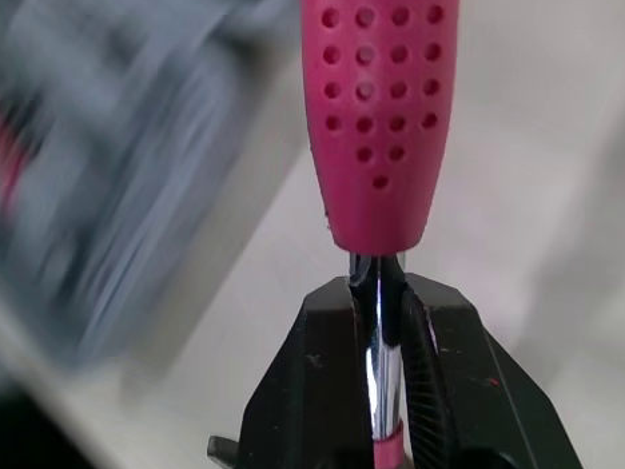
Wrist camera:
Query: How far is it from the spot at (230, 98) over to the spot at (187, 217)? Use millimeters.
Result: 38 millimeters
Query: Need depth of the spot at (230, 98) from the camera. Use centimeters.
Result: 14.3 centimeters
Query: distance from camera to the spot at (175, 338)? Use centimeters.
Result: 17.3 centimeters
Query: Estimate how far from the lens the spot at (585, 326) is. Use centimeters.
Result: 11.7 centimeters
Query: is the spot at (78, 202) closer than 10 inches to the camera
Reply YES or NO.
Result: YES
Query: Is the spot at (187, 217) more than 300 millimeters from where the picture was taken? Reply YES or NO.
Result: NO
